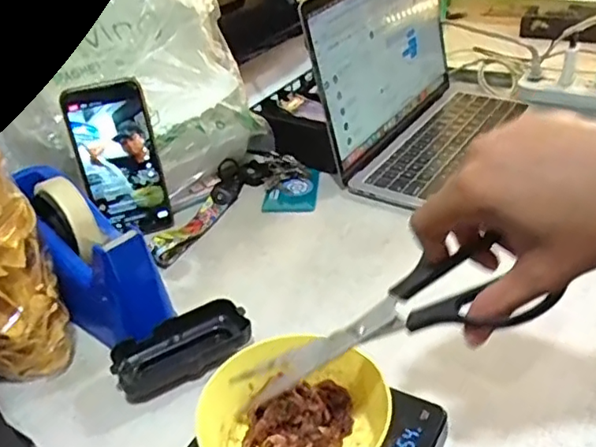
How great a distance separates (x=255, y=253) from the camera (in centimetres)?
61.1

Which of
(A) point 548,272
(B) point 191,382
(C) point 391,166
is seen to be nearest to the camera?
(A) point 548,272

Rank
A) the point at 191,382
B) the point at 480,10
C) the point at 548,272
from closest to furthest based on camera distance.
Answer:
the point at 548,272 < the point at 191,382 < the point at 480,10

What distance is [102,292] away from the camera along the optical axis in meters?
0.49

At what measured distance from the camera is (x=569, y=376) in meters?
0.44

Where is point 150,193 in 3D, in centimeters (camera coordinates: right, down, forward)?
(-15.7, -3.2, 63.3)

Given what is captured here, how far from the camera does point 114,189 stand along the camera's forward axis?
61.7 centimetres

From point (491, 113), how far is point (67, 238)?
574mm

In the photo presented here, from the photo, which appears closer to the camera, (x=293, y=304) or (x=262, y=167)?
(x=293, y=304)

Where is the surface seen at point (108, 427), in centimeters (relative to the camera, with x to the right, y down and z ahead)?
(-14.2, 15.3, 44.4)

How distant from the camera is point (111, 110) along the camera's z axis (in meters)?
0.58

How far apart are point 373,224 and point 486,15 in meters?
0.71

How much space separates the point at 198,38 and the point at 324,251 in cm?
29.2

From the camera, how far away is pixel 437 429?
394 mm

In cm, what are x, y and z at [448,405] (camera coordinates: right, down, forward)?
(10.6, 12.9, 41.9)

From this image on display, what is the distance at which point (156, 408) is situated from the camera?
449 mm

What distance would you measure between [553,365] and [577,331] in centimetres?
4.0

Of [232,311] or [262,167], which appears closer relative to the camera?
[232,311]

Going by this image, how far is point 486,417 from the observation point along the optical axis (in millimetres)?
413

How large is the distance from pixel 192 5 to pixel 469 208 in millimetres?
460

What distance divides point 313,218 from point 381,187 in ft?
0.28

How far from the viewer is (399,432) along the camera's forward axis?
15.38 inches

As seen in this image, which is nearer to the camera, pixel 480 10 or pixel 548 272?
pixel 548 272
